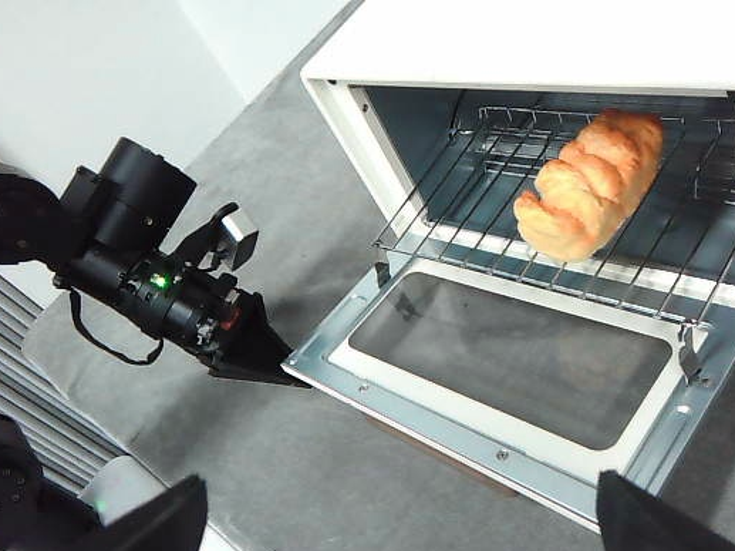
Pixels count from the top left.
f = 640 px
Starting from the bread at (603, 174), which way in the image do you go to reach the oven at (546, 373): up or down? down
In the robot's view, is the bread at (603, 174) narrower than 5 in? Yes or no? yes
To be centred horizontally in the shot, must the oven at (546, 373) move to the right or to the left? left
